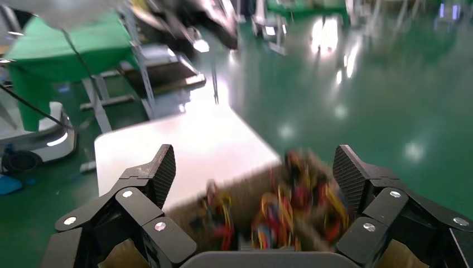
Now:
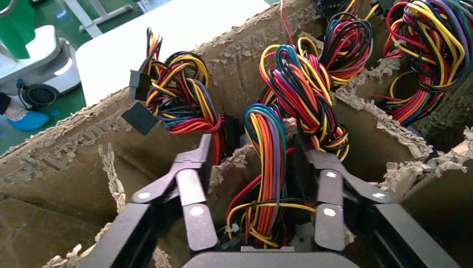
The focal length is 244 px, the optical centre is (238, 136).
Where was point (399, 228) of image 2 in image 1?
on the gripper
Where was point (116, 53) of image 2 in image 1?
[130, 148]
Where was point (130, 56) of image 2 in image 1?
[142, 153]
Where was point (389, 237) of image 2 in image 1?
on the gripper
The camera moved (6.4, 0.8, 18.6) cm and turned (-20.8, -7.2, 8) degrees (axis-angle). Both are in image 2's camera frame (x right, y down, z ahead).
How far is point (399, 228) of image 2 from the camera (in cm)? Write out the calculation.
Same point in image 1: it moves with the camera, so can't triangulate
Depth by eye ≈ 8.0 cm
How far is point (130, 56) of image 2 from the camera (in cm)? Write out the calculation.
Same point in image 1: (142, 153)
Lens distortion: small
Without the rotation = (142, 153) rotated by (20.8, 7.2, -8) degrees = (171, 75)
Disparity in x = 171 - 130 = 41 px
Pixels from centre = 171 - 238 = -67 px
Depth = (focal length · move right - pixels from centre · move ahead) / disparity = (244 · 6.4 - (-67) · 18.6) / 41 = (1561.6 - (-1246.2)) / 41 = 2807.8 / 41 = 68.5 cm
